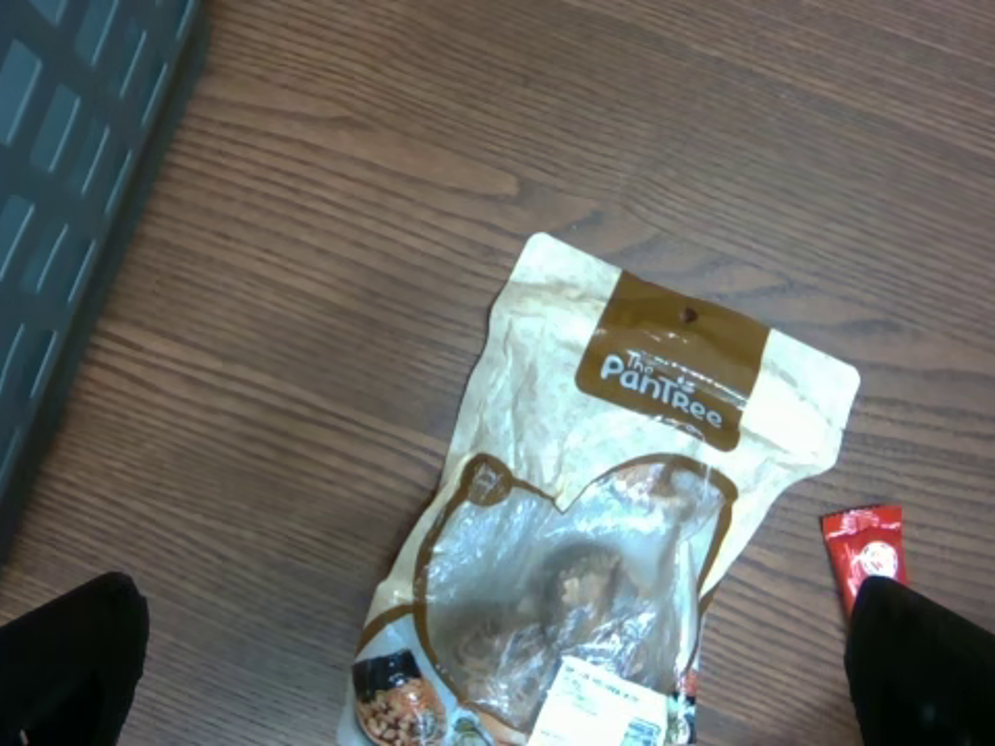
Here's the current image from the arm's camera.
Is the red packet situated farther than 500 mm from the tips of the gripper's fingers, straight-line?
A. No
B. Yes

A

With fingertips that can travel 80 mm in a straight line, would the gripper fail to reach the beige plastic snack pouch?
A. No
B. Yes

B

